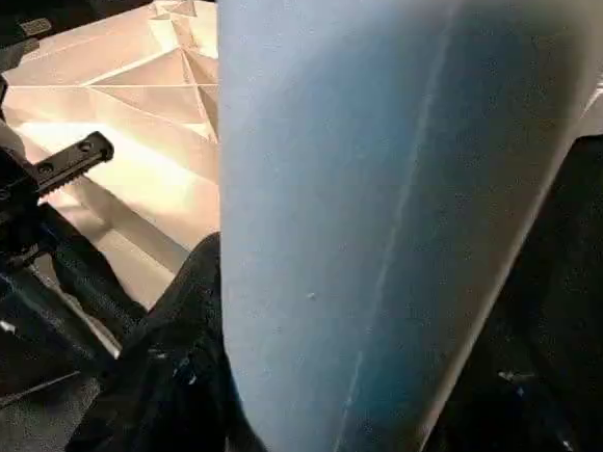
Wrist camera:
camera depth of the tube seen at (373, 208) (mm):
47
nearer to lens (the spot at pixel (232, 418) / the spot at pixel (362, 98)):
spot at pixel (362, 98)
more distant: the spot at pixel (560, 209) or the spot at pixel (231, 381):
spot at pixel (560, 209)
